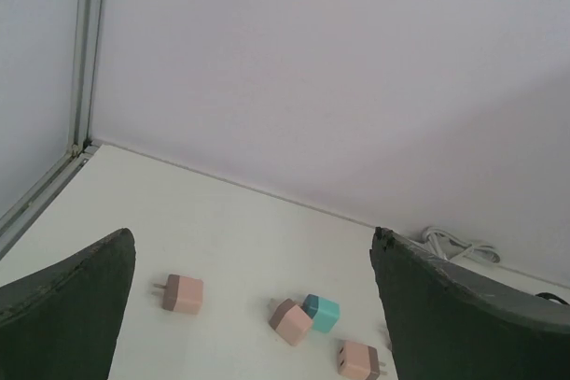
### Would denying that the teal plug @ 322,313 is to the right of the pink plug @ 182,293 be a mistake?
yes

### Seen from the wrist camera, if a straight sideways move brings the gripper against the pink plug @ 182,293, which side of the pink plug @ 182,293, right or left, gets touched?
right

